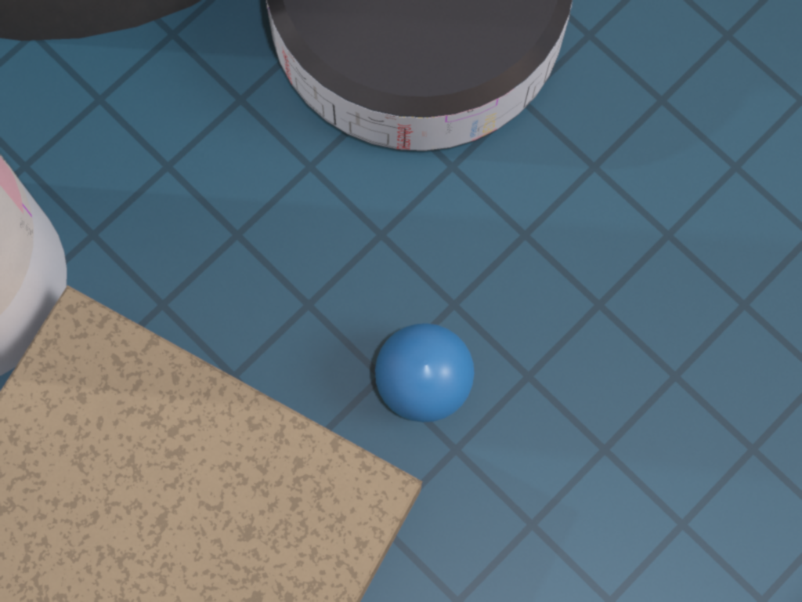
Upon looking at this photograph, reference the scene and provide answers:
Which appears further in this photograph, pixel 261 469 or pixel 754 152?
pixel 754 152

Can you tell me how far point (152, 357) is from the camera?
0.379 m

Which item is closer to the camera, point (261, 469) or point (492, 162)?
point (261, 469)

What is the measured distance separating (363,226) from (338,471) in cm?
7.7

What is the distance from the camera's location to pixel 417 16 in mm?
392

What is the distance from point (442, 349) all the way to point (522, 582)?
0.219ft

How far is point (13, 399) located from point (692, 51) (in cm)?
21.5

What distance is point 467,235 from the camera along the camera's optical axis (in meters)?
0.414

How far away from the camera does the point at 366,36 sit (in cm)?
39.0

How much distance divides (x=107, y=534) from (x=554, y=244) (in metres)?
0.146

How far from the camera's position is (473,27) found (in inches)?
15.40

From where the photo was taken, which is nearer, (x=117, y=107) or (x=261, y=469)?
(x=261, y=469)

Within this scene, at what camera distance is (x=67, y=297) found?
38.2 centimetres

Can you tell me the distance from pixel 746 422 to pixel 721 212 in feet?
0.199

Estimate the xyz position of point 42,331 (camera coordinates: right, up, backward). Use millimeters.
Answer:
(-93, -8, -380)

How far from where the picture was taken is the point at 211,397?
377mm

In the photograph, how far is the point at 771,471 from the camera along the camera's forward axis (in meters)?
0.399

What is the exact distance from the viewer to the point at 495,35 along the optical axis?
1.281ft

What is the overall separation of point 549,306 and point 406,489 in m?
0.072

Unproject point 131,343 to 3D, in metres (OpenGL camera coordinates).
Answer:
(-0.070, -0.011, -0.380)

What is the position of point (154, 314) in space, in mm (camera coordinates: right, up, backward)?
(-68, -4, -407)
